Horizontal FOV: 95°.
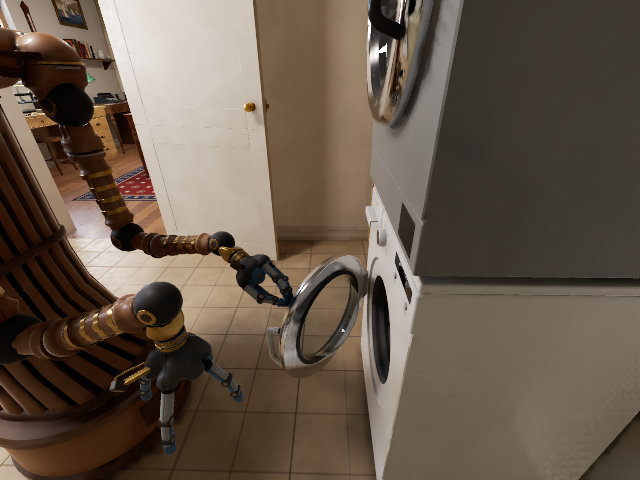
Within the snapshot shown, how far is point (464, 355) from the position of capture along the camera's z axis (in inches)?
23.29

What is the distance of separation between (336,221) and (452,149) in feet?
6.283

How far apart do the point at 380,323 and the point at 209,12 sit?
169.3cm

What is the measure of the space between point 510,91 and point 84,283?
132.1cm

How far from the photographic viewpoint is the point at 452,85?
1.178 feet

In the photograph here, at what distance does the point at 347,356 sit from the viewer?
4.580 feet

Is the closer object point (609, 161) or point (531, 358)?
point (609, 161)

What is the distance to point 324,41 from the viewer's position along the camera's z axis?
5.697ft

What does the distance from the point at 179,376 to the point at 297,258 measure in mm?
1580

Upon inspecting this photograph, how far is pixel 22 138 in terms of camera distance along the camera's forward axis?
2101 mm

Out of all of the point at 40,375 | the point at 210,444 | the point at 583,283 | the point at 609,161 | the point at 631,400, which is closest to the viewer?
the point at 609,161

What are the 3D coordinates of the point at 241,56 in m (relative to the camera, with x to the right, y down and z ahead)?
(-0.407, -0.951, 1.520)

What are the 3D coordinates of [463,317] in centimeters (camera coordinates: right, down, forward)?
(26.5, 14.3, 54.2)

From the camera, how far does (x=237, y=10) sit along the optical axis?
56.13 inches

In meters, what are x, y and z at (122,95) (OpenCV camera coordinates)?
(-3.998, -2.925, 5.935)

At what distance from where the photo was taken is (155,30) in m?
1.585

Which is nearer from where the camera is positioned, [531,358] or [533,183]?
[533,183]

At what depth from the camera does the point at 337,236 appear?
236.2 cm

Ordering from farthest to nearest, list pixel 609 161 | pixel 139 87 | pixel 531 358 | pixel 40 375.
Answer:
pixel 139 87 > pixel 40 375 > pixel 531 358 > pixel 609 161

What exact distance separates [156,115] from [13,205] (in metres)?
1.218

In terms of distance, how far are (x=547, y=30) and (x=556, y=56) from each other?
0.032m

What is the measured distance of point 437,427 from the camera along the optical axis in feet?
2.357

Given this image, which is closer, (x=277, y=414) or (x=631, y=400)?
(x=631, y=400)
